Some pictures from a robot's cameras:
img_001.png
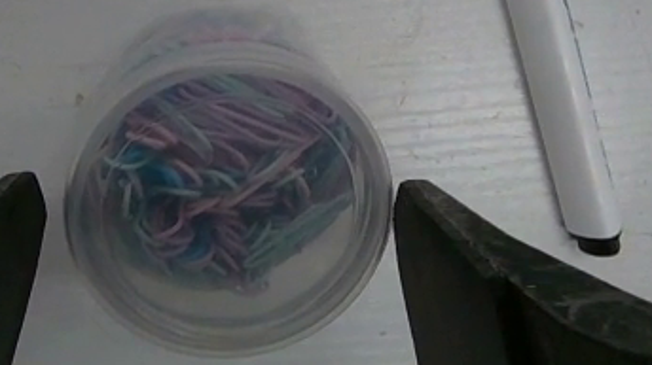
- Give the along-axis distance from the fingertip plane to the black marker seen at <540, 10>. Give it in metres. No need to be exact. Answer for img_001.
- around 0.05 m
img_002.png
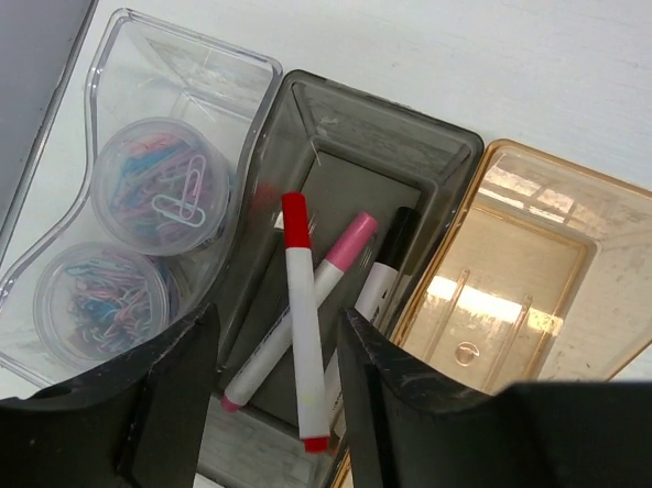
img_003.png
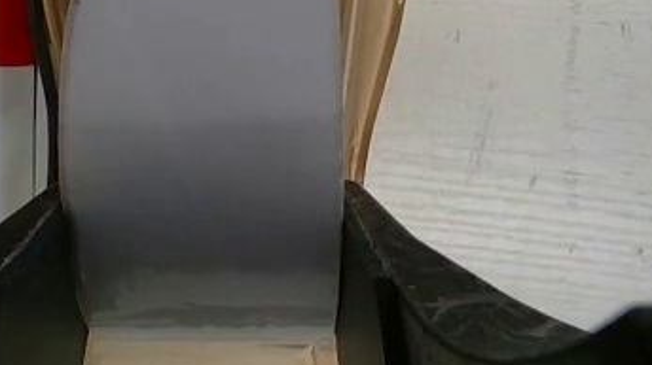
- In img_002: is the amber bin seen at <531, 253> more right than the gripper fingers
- yes
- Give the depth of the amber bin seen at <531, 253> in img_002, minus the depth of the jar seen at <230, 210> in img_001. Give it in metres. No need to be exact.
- 0.06 m
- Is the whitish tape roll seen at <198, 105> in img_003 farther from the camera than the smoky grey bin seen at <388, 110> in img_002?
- no
